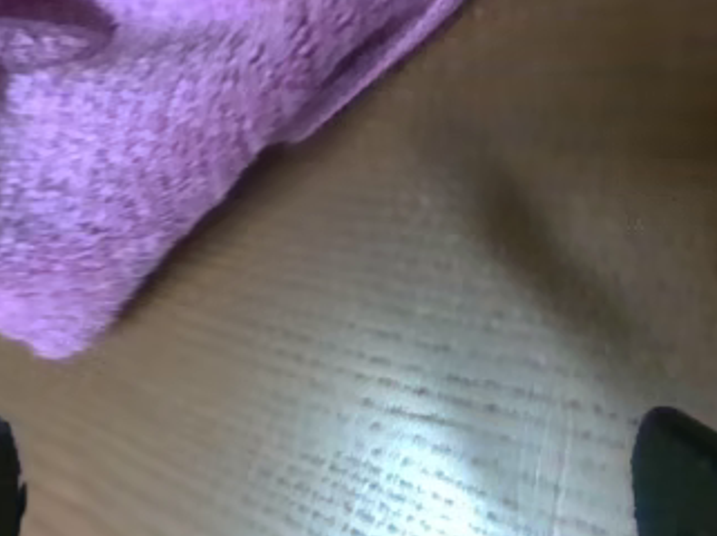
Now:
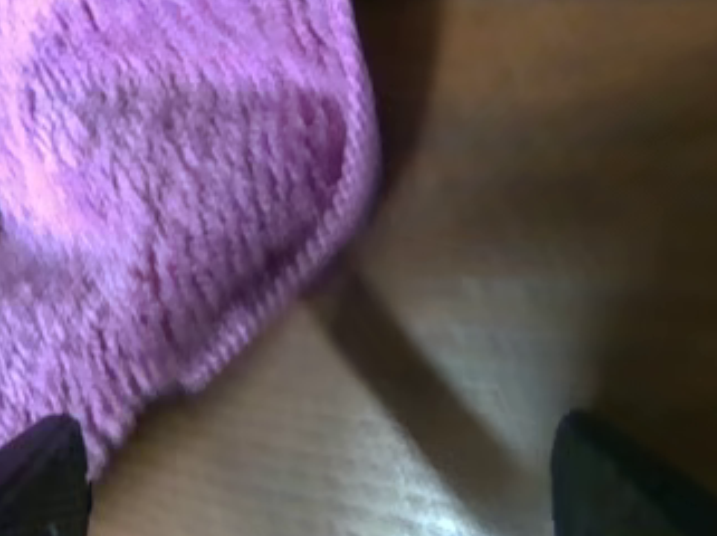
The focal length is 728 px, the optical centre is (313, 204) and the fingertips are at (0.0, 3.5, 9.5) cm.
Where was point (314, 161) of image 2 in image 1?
out of view
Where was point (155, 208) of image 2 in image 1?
out of view
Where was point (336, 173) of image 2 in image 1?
out of view
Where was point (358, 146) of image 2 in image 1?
out of view
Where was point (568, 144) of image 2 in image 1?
out of view
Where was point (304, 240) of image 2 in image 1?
[418, 16]
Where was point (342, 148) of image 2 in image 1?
out of view
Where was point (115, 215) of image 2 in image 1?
out of view
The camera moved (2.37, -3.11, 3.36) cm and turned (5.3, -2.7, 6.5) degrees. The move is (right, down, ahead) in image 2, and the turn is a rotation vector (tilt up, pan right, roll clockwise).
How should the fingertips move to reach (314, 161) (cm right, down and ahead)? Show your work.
Match in image 1: out of view, so can't triangulate
Estimated depth ≈ 11.1 cm
Right of the camera = (x - centre x) · depth / focal length = (314 - 313) · 11.1 / 728 = 0.0 cm
Down from the camera = (y - centre y) · depth / focal length = (161 - 204) · 11.1 / 728 = -0.7 cm
From the fingertips = (right, down, depth) - fingertips = (0.0, -0.7, 11.1) - (0.0, 3.5, 9.5) = (0.0, -4.2, 1.6) cm
Would the fingertips close on that exact spot? no
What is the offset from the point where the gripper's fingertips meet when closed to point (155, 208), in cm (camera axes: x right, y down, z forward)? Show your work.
Match in image 1: out of view, so can't triangulate
Estimated depth ≈ 12.0 cm
Right of the camera = (x - centre x) · depth / focal length = (155 - 313) · 12.0 / 728 = -2.6 cm
Down from the camera = (y - centre y) · depth / focal length = (208 - 204) · 12.0 / 728 = 0.1 cm
From the fingertips = (right, down, depth) - fingertips = (-2.6, 0.1, 12.0) - (0.0, 3.5, 9.5) = (-2.6, -3.4, 2.5) cm
Would the fingertips close on that exact spot? no
